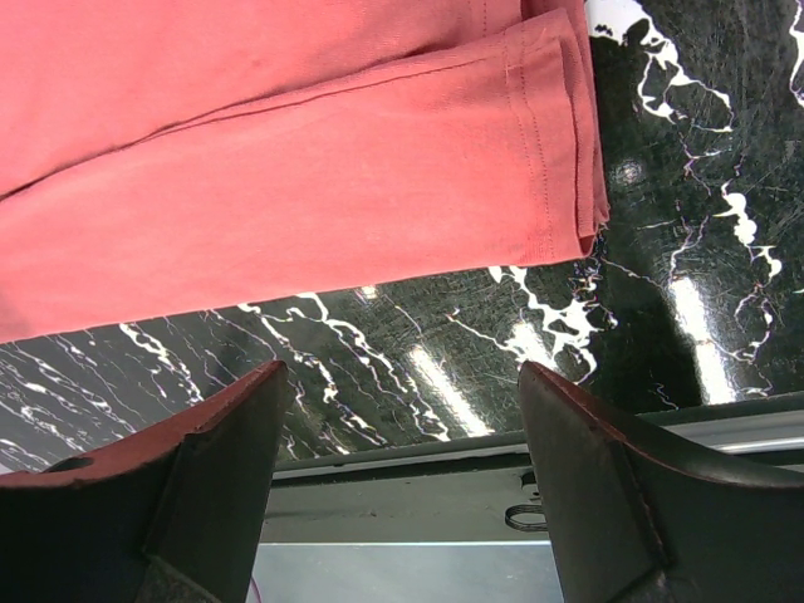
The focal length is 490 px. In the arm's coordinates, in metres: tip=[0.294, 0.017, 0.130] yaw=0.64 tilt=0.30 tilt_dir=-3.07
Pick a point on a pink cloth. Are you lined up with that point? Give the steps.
Pink cloth: pixel (210, 153)
Where the gripper would land: (464, 194)
Offset right in the picture ≈ -0.133 m
Offset up in the picture ≈ 0.007 m
Picture right, in the arm's axes = (cos(yaw), sin(yaw)) = (cos(0.64), sin(0.64)) = (0.802, 0.597)
Picture up, in the arm's axes = (-sin(yaw), cos(yaw)) = (-0.597, 0.802)
Move = offset right × picture right + offset up × picture up = -0.133 × (0.802, 0.597) + 0.007 × (-0.597, 0.802) = (-0.111, -0.074) m
Goal = tip + move = (0.294, 0.017) + (-0.111, -0.074) = (0.183, -0.057) m
Length of the move = √((-0.111)² + (-0.074)²) = 0.133 m
Lined up (within 0.02 m)? 0.133 ≥ 0.02, so no
